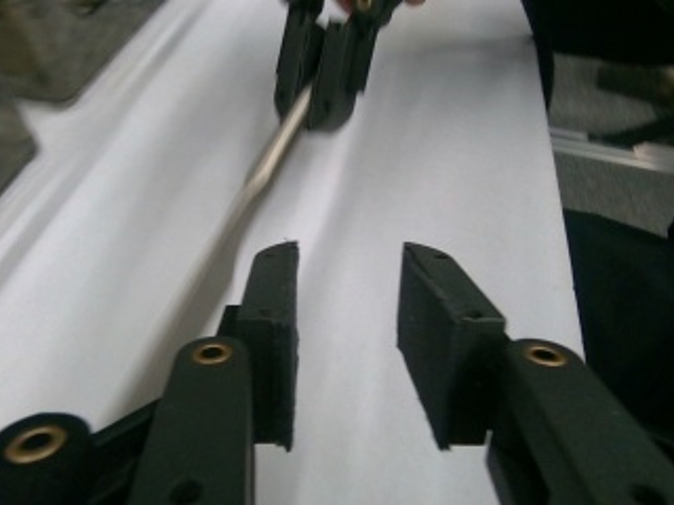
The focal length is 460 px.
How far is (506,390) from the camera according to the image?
0.238ft

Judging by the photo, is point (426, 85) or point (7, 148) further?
point (426, 85)

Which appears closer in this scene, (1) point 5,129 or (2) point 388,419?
(2) point 388,419

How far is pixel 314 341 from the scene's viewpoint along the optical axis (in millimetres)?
178

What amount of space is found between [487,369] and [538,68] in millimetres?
279

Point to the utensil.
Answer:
[270, 158]

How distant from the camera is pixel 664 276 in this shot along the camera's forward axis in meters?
0.302

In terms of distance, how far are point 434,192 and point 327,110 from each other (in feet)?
0.264

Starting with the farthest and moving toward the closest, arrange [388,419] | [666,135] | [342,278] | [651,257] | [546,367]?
[666,135], [651,257], [342,278], [388,419], [546,367]

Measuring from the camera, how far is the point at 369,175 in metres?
0.232

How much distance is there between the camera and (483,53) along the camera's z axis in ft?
0.997

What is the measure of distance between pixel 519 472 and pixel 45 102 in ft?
0.924

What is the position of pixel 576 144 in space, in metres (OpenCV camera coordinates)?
(0.607, -0.277, 1.198)

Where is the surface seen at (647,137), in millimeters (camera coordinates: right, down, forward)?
(755, -280, 1153)

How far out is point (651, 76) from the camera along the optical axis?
134.6 centimetres

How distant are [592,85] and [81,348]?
1.536 metres

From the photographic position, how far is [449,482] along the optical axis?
153mm

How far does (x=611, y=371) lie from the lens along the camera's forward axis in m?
0.277
